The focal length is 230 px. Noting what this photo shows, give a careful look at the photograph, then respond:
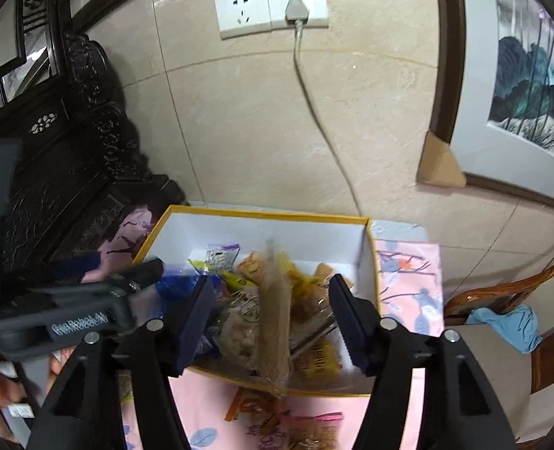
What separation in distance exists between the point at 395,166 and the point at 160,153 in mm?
504

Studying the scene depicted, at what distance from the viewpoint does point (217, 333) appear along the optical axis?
257 millimetres

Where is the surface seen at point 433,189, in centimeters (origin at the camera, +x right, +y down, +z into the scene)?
(31.1, -6.9, 38.1)

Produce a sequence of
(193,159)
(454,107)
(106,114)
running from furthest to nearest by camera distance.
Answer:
(193,159) → (106,114) → (454,107)

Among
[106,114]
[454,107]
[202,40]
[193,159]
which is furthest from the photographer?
[193,159]

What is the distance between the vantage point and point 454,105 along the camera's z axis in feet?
0.747

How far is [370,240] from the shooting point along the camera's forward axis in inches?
11.16

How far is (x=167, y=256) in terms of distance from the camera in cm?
35.9

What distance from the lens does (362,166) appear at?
39.5 centimetres

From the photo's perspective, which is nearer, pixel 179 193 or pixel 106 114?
pixel 106 114

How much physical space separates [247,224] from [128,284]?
0.814 feet

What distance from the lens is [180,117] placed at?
1.309 feet

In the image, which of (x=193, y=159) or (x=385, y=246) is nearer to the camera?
(x=385, y=246)

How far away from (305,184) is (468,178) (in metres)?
0.321

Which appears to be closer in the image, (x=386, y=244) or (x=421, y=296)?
(x=421, y=296)

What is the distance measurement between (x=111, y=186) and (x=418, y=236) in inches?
28.15

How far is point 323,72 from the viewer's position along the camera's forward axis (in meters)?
0.291

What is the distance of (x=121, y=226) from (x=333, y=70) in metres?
0.579

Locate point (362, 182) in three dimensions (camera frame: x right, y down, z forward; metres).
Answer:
(0.165, -0.081, 0.419)

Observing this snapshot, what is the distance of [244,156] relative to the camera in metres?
0.440

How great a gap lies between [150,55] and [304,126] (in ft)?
1.093

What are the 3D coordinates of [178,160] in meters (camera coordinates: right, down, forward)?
(-0.224, -0.146, 0.481)

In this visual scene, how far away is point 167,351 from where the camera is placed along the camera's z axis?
64mm
